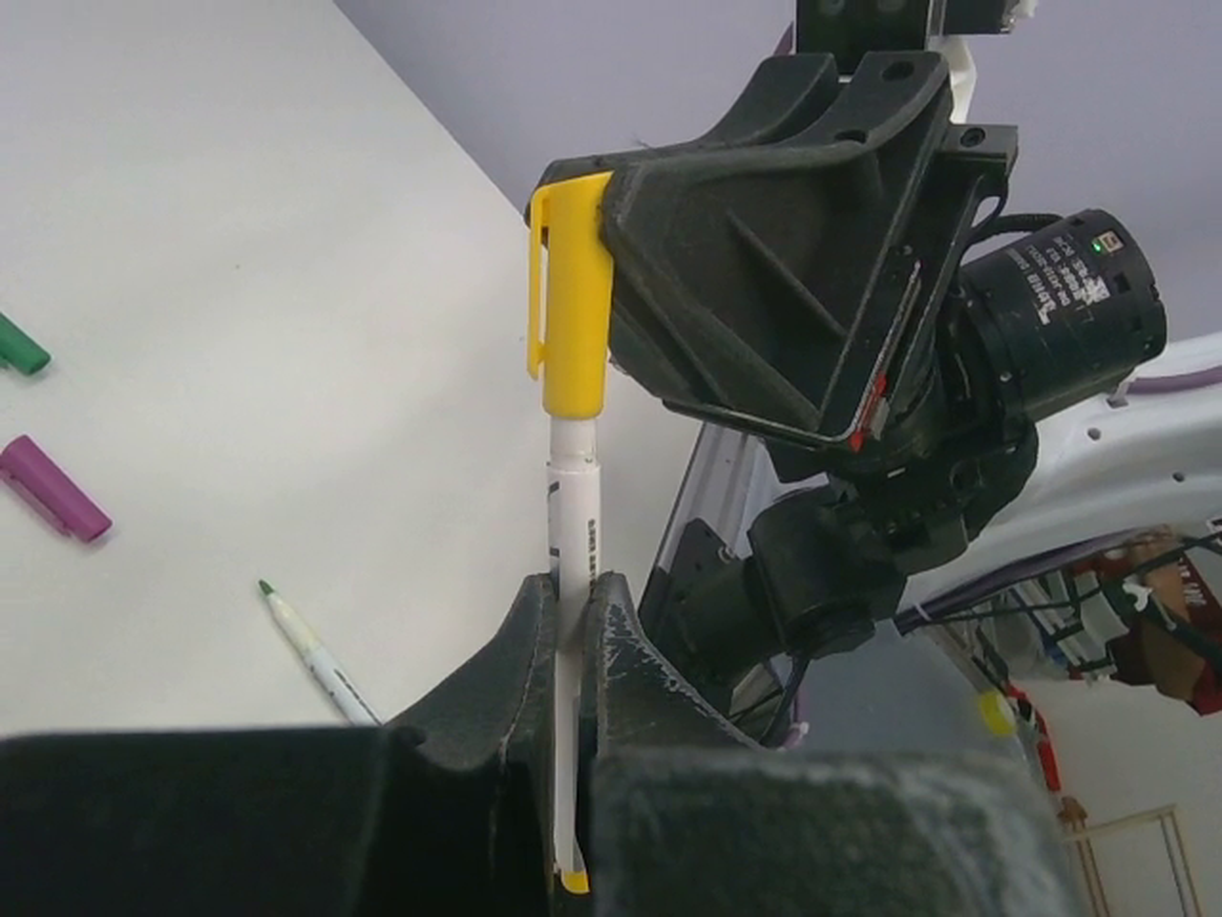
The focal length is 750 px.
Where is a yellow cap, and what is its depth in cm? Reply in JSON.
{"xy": [569, 352], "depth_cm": 12.2}
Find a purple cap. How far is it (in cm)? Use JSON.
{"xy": [27, 469], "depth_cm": 25.3}
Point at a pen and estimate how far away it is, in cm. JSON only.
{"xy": [333, 679], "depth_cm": 29.8}
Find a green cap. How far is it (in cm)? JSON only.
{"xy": [20, 352], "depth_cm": 27.1}
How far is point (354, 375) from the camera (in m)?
0.399
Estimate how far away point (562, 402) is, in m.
0.123
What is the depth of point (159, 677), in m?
0.257
